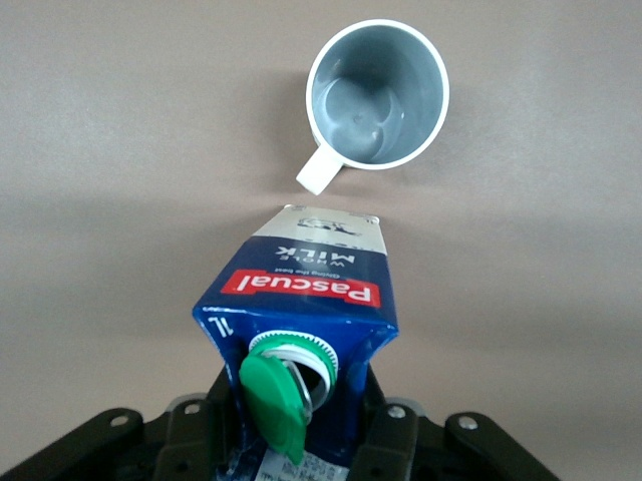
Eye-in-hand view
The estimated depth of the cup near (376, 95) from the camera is 12.1 inches.
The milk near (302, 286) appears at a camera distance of 5.3 inches.
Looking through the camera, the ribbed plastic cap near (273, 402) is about 4.5 inches away.
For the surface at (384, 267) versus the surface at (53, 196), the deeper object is the surface at (53, 196).
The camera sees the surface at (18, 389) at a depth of 13.5 inches.
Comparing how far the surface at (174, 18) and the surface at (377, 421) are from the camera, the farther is the surface at (174, 18).
